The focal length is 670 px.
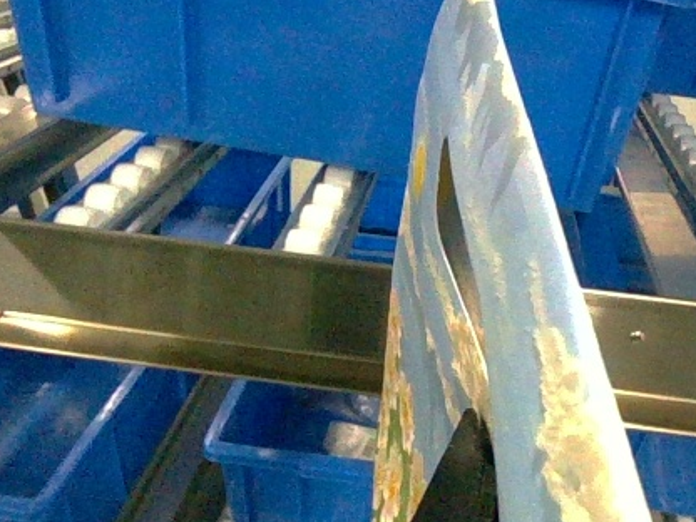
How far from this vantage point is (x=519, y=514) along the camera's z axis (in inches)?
2.71

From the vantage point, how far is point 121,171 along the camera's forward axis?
1.786 feet

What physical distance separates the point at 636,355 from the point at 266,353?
8.54 inches

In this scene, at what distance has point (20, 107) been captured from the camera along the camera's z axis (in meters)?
0.602

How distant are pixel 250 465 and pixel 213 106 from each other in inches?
17.20

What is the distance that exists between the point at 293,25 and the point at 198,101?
9.2 cm

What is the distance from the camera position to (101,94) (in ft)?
1.667

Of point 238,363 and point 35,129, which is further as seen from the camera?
point 35,129

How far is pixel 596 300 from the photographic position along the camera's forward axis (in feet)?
1.243

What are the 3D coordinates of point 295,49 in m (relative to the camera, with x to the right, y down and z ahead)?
(-0.034, -0.143, 0.462)

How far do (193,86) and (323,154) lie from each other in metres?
0.101

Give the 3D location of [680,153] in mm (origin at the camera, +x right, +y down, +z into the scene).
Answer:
(335, -110, 646)

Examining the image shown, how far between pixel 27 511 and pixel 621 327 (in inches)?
24.83

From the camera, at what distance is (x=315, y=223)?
47.6cm

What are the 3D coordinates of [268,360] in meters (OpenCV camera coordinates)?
(-0.046, 0.060, 0.411)

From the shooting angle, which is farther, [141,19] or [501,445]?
[141,19]

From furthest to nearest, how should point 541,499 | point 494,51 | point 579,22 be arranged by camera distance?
point 579,22 → point 494,51 → point 541,499

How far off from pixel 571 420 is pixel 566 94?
0.419m

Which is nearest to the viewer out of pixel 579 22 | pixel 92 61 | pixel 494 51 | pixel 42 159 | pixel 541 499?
pixel 541 499

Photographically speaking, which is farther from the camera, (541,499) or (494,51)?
(494,51)

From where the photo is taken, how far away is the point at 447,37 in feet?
0.443

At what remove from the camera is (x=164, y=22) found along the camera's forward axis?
46.9 cm

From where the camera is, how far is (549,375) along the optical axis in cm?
6.9
